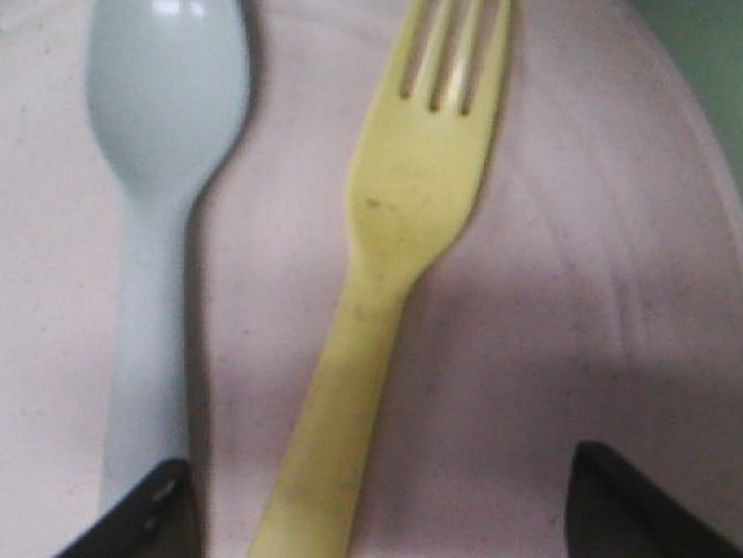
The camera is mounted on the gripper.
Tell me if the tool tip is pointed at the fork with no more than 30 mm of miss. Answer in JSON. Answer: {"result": false}
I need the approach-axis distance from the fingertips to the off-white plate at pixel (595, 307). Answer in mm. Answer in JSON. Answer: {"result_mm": 48}
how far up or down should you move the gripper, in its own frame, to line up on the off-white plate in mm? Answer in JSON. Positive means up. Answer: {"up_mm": 13}
